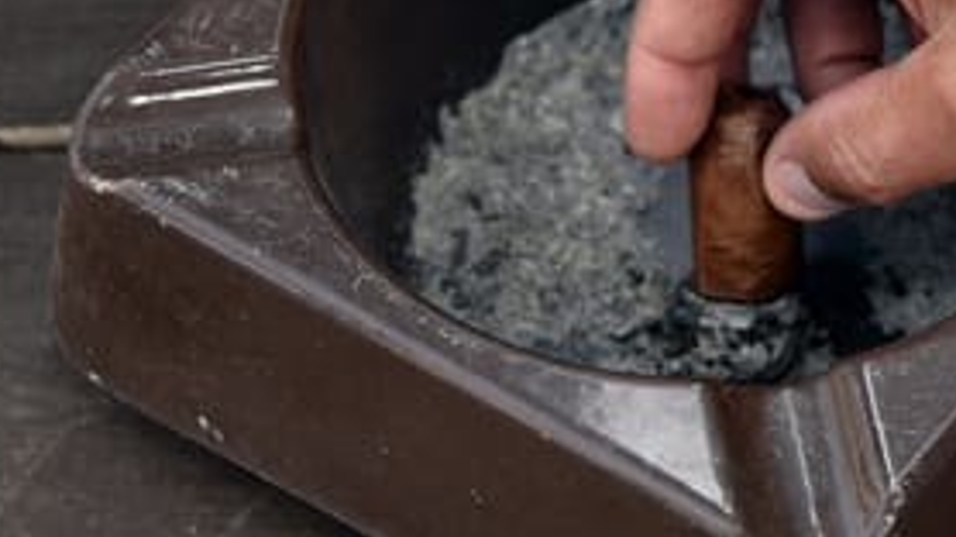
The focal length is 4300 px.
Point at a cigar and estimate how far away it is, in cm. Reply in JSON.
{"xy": [741, 249], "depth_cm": 91.2}
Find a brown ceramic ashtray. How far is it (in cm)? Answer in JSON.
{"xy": [582, 462], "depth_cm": 85.0}
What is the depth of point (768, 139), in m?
0.907
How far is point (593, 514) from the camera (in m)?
0.858
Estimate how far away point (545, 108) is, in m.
0.965
